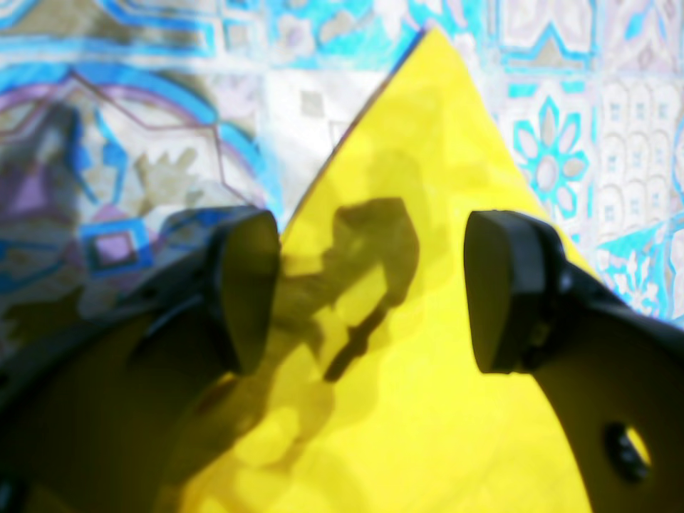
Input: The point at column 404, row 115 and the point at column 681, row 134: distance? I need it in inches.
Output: approx. 9.8 inches
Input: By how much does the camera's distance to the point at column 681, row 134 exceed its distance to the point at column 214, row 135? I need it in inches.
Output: approx. 5.4 inches
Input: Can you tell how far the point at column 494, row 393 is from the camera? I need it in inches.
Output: approx. 7.1 inches
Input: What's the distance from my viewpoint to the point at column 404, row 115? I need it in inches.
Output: approx. 5.6 inches
